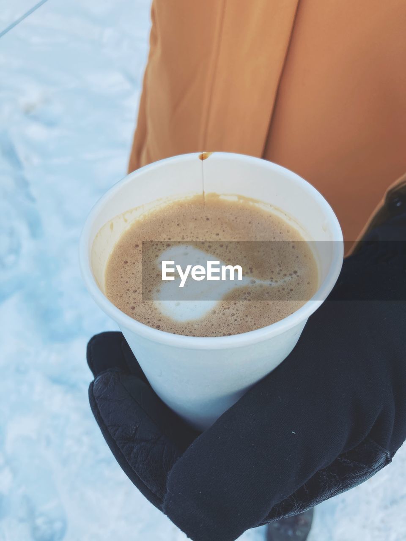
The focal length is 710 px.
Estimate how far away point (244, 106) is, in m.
0.309
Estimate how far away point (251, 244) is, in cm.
28.0
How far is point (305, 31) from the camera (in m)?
0.280
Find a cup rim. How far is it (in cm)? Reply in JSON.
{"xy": [211, 340], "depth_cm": 22.7}
